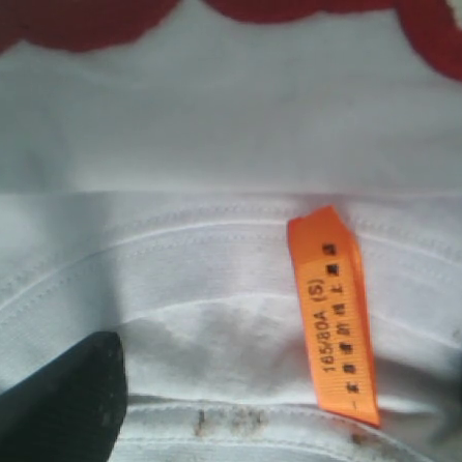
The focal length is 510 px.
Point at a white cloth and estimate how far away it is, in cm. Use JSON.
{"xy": [321, 104], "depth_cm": 10.8}
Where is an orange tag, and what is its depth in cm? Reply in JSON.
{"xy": [325, 256], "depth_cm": 10.4}
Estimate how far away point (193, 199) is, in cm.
11.4
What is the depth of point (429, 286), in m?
0.112
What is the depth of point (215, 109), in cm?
11.0
